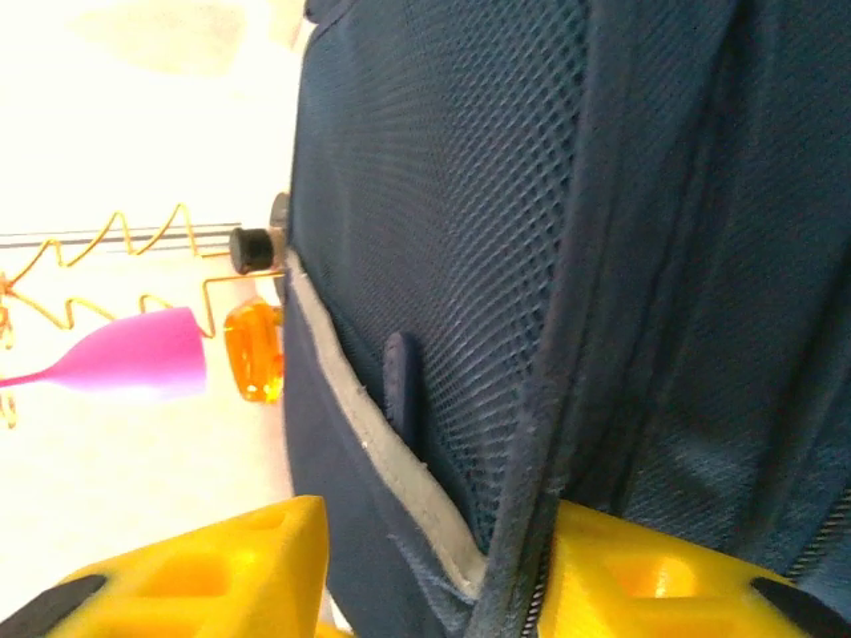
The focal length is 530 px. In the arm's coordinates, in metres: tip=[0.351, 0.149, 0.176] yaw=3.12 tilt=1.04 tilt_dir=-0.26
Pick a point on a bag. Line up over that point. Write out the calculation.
Bag: at (568, 266)
Where the gripper would land: (428, 525)
Error right in the image: about 0.020 m
Error up in the image: about 0.047 m
Image right, in the arm's axes = (cos(yaw), sin(yaw)) = (cos(3.12), sin(3.12)) = (-1.000, 0.022)
Image up, in the arm's axes = (-sin(yaw), cos(yaw)) = (-0.022, -1.000)
Move = error right * image right + error up * image up = 0.020 * (-1.000, 0.022) + 0.047 * (-0.022, -1.000) = (-0.021, -0.047) m
New position = tip + move = (0.351, 0.149) + (-0.021, -0.047) = (0.330, 0.102) m
Length of the move = sqrt((-0.021)^2 + (-0.047)^2) = 0.051 m
Already lined up (within 0.02 m)? 0.051 >= 0.02, so no
